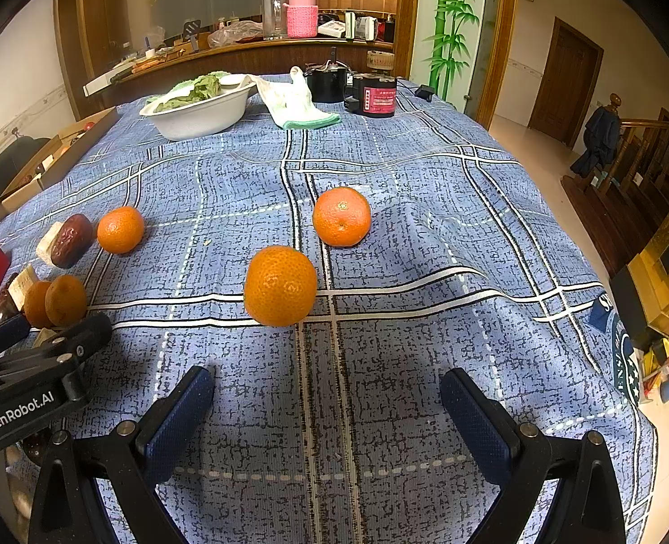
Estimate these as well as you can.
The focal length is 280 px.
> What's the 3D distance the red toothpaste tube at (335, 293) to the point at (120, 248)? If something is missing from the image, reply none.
none
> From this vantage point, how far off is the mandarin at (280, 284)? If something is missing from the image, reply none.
Around 107 millimeters.
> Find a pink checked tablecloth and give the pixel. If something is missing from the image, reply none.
none
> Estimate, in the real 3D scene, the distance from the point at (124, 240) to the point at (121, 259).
Around 21 millimeters.
